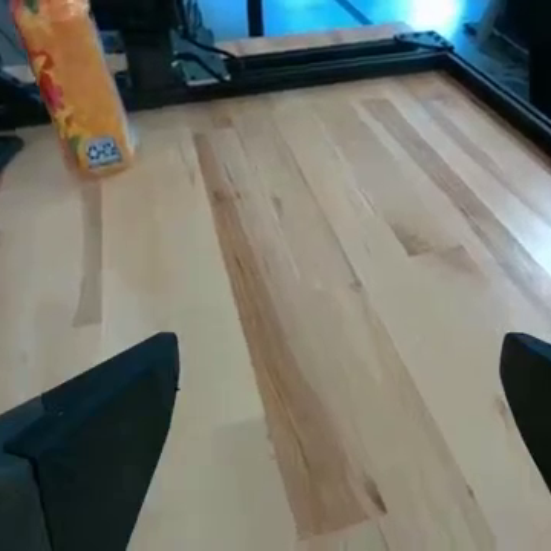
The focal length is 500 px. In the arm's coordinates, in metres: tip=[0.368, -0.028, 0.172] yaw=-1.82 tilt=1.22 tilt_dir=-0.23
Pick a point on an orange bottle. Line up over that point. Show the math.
Orange bottle: pixel (55, 25)
Where the gripper would land: below the image
Error right in the image ≈ -0.213 m
Error up in the image ≈ 0.354 m
Image right, in the arm's axes = (cos(yaw), sin(yaw)) = (cos(-1.82), sin(-1.82)) = (-0.247, -0.969)
Image up, in the arm's axes = (-sin(yaw), cos(yaw)) = (0.969, -0.247)
Move = error right × image right + error up × image up = -0.213 × (-0.247, -0.969) + 0.354 × (0.969, -0.247) = (0.396, 0.119) m
Goal = tip + move = (0.368, -0.028) + (0.396, 0.119) = (0.764, 0.091) m
Distance to move = √(0.396² + 0.119²) = 0.413 m
Already lined up (within 0.02 m)? 0.413 ≥ 0.02, so no
